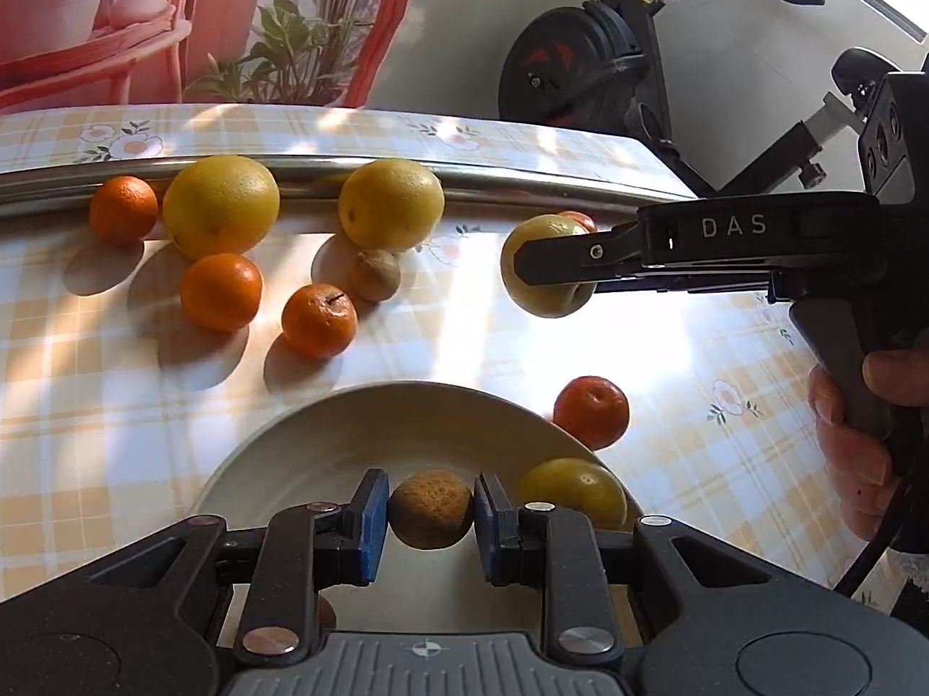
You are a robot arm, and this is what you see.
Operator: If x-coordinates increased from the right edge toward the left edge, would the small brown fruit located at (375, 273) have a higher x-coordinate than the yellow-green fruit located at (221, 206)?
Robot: no
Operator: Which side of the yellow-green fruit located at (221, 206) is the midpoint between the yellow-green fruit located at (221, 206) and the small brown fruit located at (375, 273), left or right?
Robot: right
